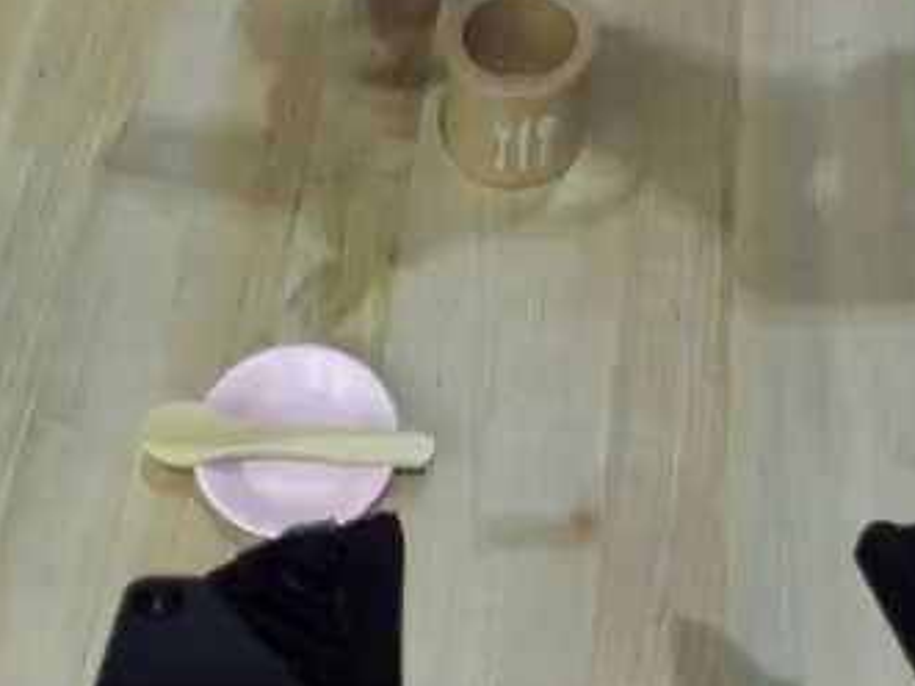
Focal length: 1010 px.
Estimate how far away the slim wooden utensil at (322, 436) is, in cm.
38.0
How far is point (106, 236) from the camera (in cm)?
43.3
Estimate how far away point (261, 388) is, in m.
0.39
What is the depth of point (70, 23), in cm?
47.6
